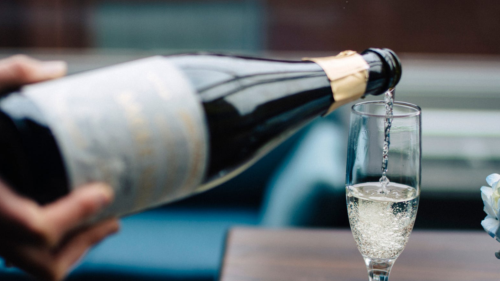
the gold foil on bottle neck width across = 0.035 m
the bottle label at pixel (x=128, y=131) width = 0.103 m
depth at the gold foil on bottle neck = 0.635 m
lens-to-bottle label at pixel (x=128, y=131) distance = 0.534 m
spatial distance the bottle label at pixel (x=128, y=131) to the champagne bottle at pixel (x=168, y=121) = 0.028 m
